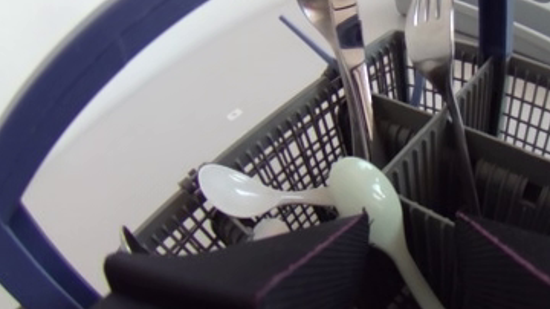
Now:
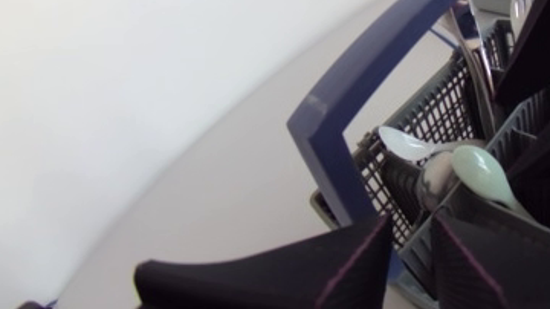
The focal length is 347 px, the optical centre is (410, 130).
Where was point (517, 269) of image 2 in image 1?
on the gripper
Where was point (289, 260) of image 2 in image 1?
on the gripper
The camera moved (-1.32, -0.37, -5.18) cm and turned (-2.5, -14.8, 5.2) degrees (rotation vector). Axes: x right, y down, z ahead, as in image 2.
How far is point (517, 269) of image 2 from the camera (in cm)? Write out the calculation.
Same point in image 1: it moves with the camera, so can't triangulate
Depth by eye ≈ 5.4 cm
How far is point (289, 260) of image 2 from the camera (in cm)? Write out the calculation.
Same point in image 1: it moves with the camera, so can't triangulate
Depth by eye ≈ 5.7 cm
